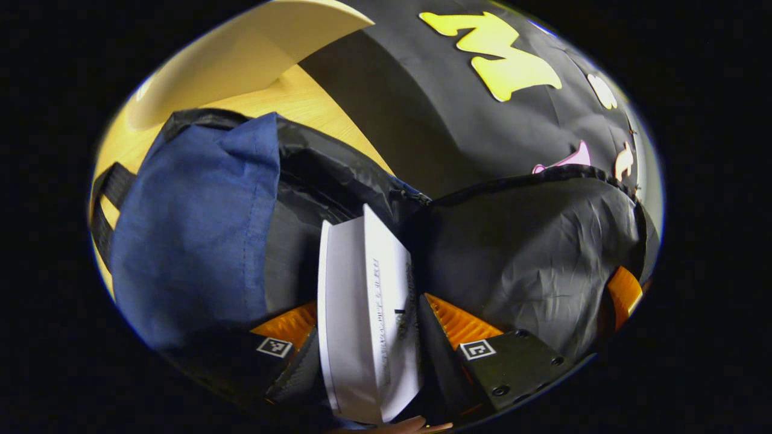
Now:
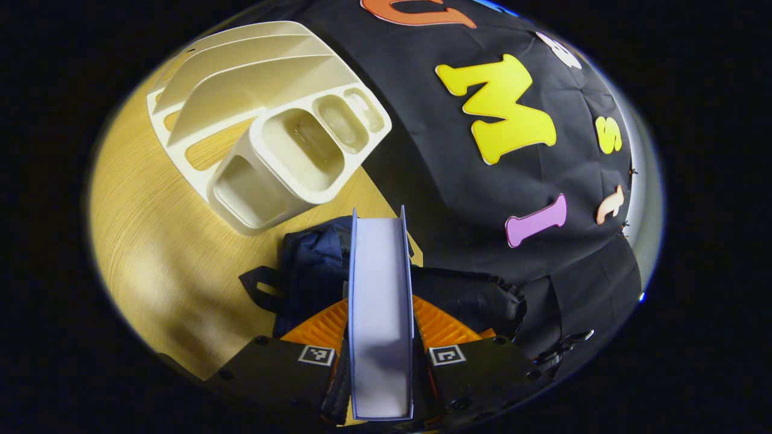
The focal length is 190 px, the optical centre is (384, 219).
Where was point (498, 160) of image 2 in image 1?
[510, 97]
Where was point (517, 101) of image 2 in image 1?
[511, 45]
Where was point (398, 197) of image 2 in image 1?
[393, 146]
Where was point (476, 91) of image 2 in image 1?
[467, 34]
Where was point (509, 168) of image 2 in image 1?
[523, 108]
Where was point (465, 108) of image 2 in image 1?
[460, 45]
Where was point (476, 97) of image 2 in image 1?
[468, 38]
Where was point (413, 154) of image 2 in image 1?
[407, 87]
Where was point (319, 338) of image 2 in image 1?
on the gripper
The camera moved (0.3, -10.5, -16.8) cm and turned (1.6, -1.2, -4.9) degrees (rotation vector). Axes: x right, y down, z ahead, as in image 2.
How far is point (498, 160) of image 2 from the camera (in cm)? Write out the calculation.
Match in image 1: (510, 97)
Lens distortion: too large to triangulate
Depth ~ 46.1 cm
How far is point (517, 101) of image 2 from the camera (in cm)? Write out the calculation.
Match in image 1: (511, 45)
Lens distortion: too large to triangulate
Depth ~ 33.0 cm
